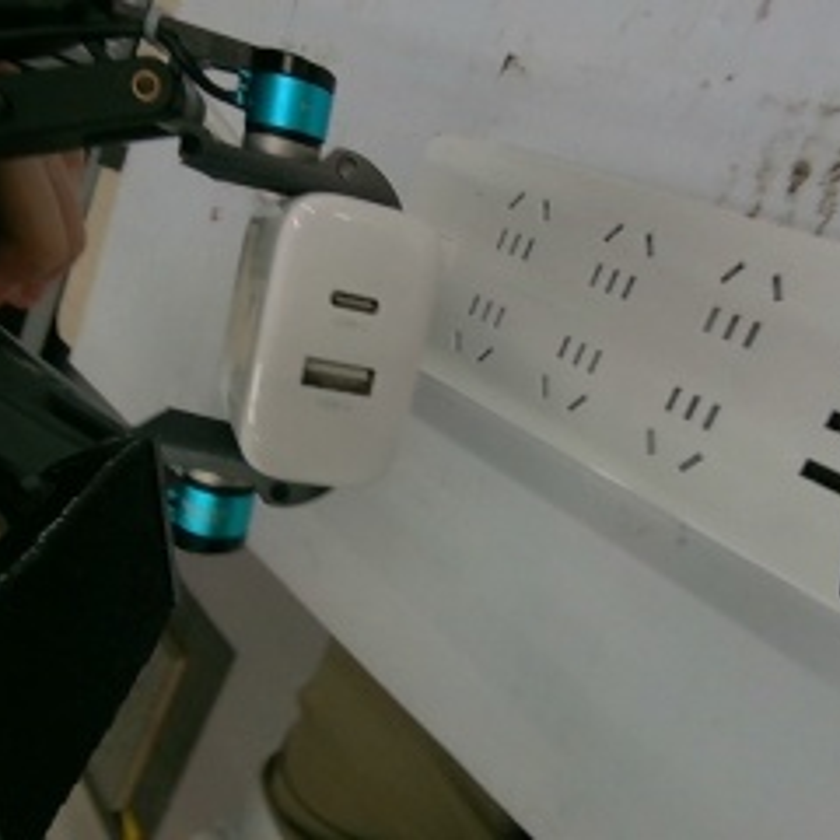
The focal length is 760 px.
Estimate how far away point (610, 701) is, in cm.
25.6
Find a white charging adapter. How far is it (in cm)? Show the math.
Location: (341, 257)
Endpoints: (299, 482), (352, 200)
Size in pixels = √((352 - 299)² + (482 - 200)²) = 287 px
Actual size ≈ 4.7 cm
Depth = focal length · actual size / size in pixels = 760 · 4.7 / 287 = 12.4 cm
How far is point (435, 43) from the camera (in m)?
0.34
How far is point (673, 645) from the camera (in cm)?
24.5
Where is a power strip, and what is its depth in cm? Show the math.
Location: (698, 341)
Endpoints: (667, 508), (749, 222)
Size in pixels = √((749 - 667)² + (508 - 222)²) = 298 px
Actual size ≈ 8.5 cm
Depth = focal length · actual size / size in pixels = 760 · 8.5 / 298 = 21.7 cm
